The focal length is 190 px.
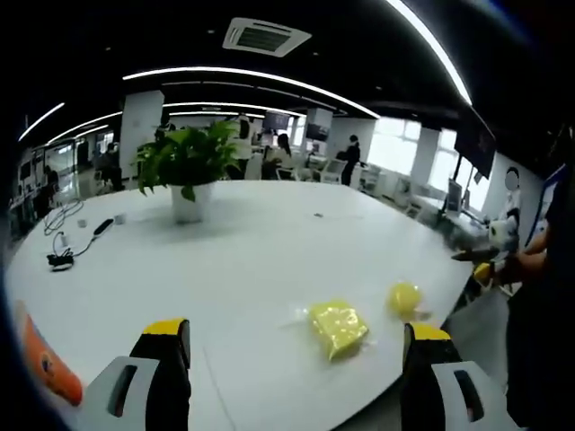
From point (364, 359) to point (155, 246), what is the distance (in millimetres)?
531

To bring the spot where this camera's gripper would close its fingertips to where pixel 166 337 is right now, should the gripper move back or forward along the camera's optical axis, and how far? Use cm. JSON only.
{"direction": "back", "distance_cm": 5.0}

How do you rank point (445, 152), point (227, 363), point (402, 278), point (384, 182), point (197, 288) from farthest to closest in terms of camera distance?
point (384, 182) > point (445, 152) > point (402, 278) > point (197, 288) > point (227, 363)

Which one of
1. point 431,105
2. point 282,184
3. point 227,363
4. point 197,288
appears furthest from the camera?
point 431,105

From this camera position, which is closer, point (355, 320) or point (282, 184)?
point (355, 320)

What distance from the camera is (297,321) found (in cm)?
30.5

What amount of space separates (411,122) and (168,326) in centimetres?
599.5

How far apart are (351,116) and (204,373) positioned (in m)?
7.144

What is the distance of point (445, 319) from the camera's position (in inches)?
12.87

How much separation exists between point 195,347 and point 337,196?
42.00 inches

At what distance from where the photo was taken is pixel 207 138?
1.426 feet

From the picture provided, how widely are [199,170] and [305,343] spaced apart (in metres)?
0.500

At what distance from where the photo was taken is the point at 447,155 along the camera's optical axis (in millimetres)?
3319

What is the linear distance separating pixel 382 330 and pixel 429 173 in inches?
200.55

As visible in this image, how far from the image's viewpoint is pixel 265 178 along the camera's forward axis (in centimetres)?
323.6

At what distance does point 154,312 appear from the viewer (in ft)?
0.793

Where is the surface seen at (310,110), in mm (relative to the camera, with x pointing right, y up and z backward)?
(458, 4338, -5636)

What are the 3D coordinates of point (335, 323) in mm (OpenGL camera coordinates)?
(59, -137, -267)

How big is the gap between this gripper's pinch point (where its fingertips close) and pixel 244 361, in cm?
17.7

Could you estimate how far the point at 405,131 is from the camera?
415.7cm

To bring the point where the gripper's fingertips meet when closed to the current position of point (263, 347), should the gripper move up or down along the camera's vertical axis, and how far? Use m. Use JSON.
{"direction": "down", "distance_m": 0.119}

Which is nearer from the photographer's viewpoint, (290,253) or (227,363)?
(227,363)

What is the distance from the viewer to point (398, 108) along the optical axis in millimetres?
3487

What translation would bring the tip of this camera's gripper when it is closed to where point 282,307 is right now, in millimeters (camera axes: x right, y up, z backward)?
(-24, -82, -205)

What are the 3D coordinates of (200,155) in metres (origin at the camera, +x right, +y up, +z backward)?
(-0.265, 0.217, -0.443)

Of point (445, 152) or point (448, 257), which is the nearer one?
point (448, 257)

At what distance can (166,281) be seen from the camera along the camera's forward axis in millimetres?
314
